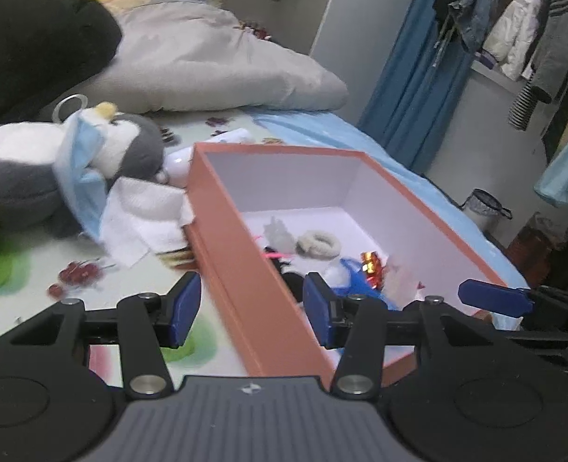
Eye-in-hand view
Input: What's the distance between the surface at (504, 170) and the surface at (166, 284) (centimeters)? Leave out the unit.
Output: 224.5
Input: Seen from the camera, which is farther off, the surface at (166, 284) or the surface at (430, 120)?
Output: surface at (430, 120)
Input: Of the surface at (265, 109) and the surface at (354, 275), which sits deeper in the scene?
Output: surface at (265, 109)
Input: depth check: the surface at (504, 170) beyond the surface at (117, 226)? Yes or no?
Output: Yes.
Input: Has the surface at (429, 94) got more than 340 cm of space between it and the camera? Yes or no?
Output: No.
